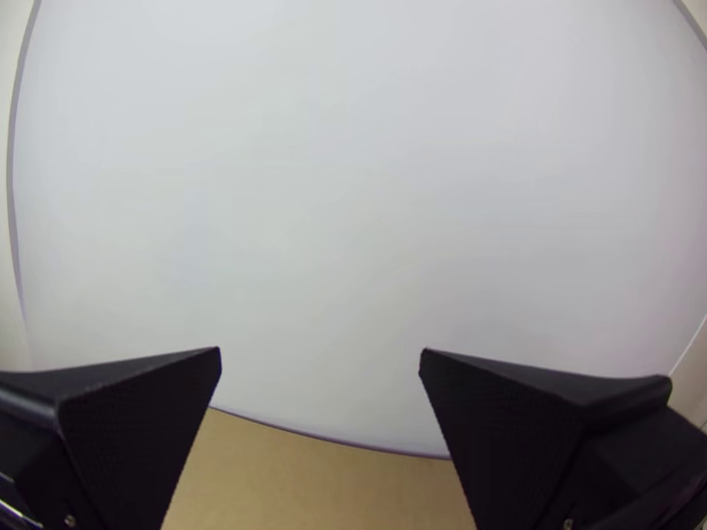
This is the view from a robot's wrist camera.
(1) Quick one: depth of the spot at pixel (427, 57)? A rough figure will do. Don't use digits.
Solution: Thirty-six centimetres
(2) What depth does the camera see the spot at pixel (560, 40) at? A rough figure will do. Don't use digits.
Solution: Thirty-four centimetres
(3) Find which of the spot at pixel (411, 57) and the spot at pixel (454, 200) lies farther from the camera.
Solution: The spot at pixel (454, 200)
(4) Distance from the spot at pixel (560, 40) to the spot at pixel (427, 57)? A rough figure will do. Don't use digits.
Solution: Twenty-two centimetres
(5) If I'm looking through this camera, how far away is the spot at pixel (439, 277)? A rough figure will do. Don't use digits.
Solution: Forty-nine centimetres
(6) What's the 3D distance the spot at pixel (163, 162) to the spot at pixel (411, 57)? A rough figure will do. Don't use digits.
Solution: Thirty-six centimetres
(7) I want to know how far the spot at pixel (125, 88) is from the camera. A rough figure will do. Don't use digits.
Solution: Thirty-five centimetres
